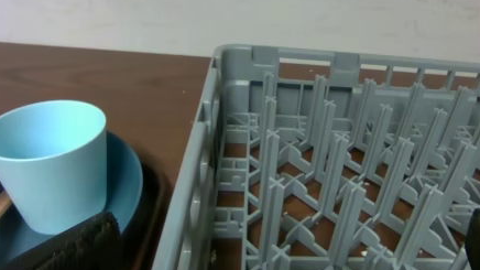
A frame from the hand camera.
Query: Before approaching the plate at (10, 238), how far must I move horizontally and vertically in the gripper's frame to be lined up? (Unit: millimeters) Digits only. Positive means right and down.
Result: -206, 125
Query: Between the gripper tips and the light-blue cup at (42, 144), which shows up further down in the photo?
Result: the gripper tips
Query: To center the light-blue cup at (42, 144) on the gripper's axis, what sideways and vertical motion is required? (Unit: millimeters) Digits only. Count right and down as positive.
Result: -192, 69
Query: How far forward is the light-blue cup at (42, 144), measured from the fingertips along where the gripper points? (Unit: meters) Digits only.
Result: 0.169
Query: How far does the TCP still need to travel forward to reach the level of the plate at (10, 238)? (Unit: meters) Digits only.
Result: 0.127
